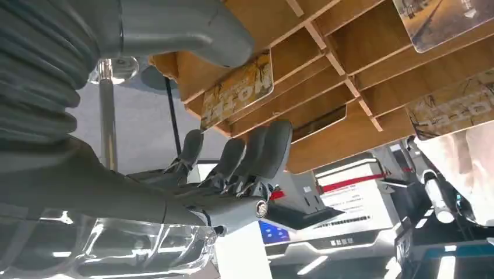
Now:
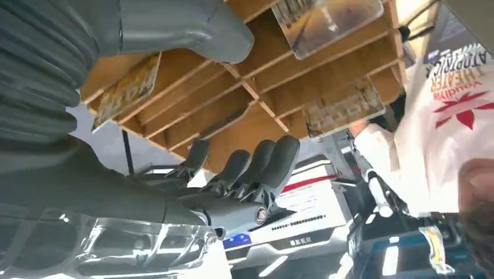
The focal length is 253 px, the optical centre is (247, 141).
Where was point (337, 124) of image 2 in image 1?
[456, 124]
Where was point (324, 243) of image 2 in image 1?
[367, 245]
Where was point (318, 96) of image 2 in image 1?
[427, 93]
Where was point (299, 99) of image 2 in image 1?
[401, 96]
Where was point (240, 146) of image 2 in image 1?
[322, 146]
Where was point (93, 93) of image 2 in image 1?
[195, 93]
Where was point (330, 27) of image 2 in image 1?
[466, 14]
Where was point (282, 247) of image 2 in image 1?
[322, 246]
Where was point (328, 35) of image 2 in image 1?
[463, 24]
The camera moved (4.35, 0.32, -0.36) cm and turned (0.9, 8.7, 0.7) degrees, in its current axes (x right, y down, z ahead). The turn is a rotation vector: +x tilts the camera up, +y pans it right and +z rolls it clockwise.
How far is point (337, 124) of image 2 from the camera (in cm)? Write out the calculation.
Match in image 1: (456, 124)
Lens distortion: small
With the camera's turn undone = (456, 124) rotated by (-0.9, -8.7, -0.7) degrees = (398, 127)
Parallax in x = 398 - 337 = 61 px
Pixels from centre = 398 - 247 = 151 px
Depth = (focal length * move right - pixels from centre * move ahead) / parallax = (253 * 4.35 - 151 * (-0.36)) / 61 = (1100.55 - (-54.36)) / 61 = 1154.91 / 61 = 18.9 cm
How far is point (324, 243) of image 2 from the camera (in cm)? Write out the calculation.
Match in image 1: (367, 245)
Lens distortion: small
With the camera's turn undone = (367, 245) rotated by (-0.9, -8.7, -0.7) degrees = (325, 242)
Parallax in x = 325 - 324 = 1 px, too small to triangulate
Depth by eye ≈ 684.4 cm
